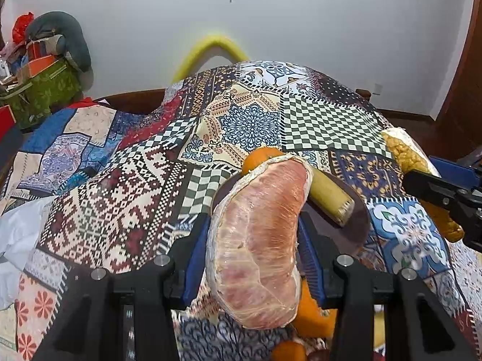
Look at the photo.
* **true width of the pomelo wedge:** 1.7 inches
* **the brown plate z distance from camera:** 9.2 inches
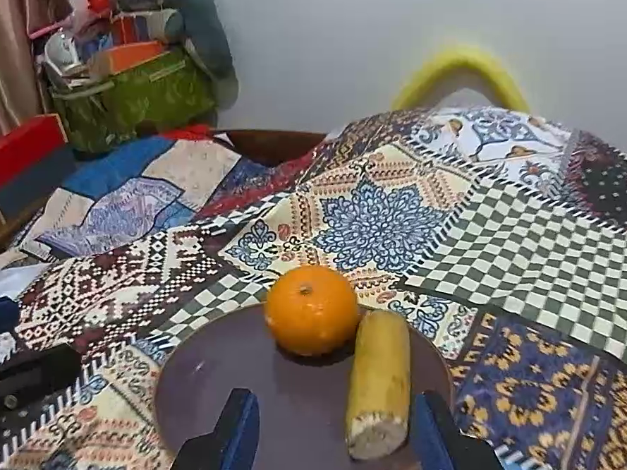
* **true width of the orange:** 2.5 inches
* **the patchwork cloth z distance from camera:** 14.9 inches
